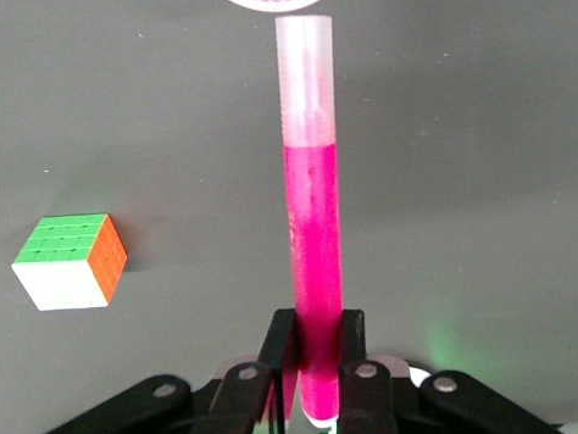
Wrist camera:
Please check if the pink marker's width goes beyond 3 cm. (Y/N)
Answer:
N
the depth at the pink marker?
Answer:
approximately 12.6 cm
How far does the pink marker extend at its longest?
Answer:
approximately 12.8 cm
